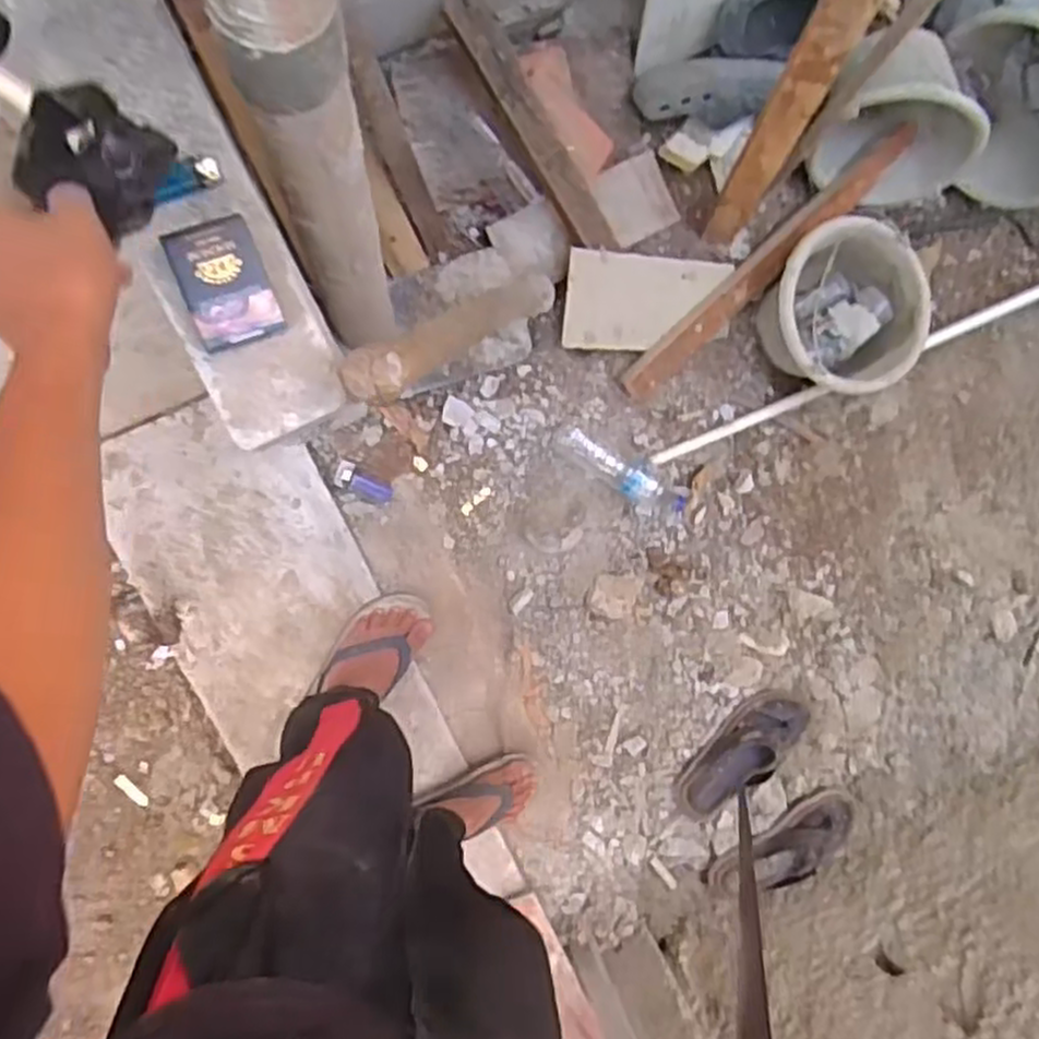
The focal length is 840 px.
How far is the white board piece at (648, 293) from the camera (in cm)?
133.1
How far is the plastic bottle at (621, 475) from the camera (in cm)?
136.7
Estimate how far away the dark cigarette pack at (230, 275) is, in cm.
62.5
